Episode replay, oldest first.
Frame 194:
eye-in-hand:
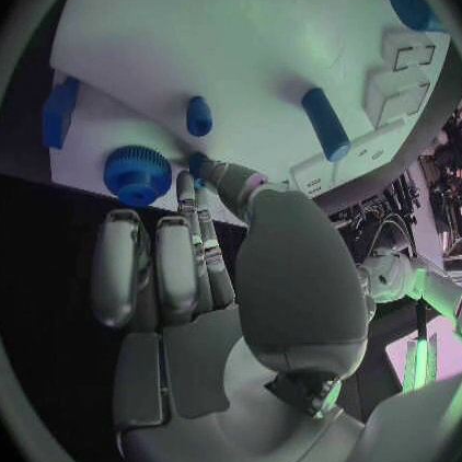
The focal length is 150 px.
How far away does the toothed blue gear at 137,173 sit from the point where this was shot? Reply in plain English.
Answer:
Looks like 10 centimetres.
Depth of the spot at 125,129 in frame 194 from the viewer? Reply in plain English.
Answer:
I'd say 7 centimetres.
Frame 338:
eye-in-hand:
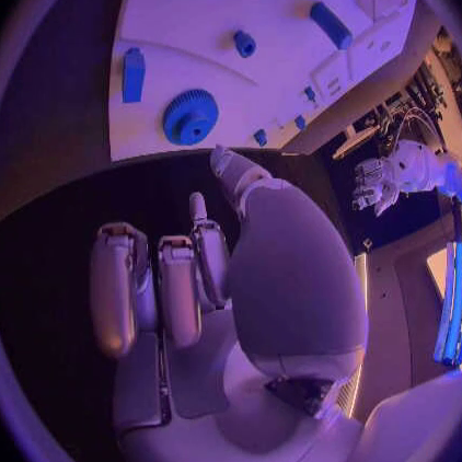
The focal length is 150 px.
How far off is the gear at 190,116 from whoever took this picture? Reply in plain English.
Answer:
Looks like 12 centimetres.
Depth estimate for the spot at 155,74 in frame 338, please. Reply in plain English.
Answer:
It's about 8 centimetres away.
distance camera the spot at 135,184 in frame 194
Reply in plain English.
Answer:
That's 10 centimetres.
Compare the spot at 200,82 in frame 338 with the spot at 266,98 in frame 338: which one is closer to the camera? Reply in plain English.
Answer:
The spot at 200,82 in frame 338 is closer.
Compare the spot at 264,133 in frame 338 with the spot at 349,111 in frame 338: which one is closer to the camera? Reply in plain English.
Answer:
The spot at 264,133 in frame 338 is nearer.
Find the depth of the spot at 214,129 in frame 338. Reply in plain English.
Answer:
The spot at 214,129 in frame 338 sits about 18 centimetres away.
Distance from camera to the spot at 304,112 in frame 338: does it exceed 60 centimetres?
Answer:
Nope.
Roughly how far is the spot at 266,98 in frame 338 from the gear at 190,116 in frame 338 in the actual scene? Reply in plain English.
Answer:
Best guess: 11 centimetres.
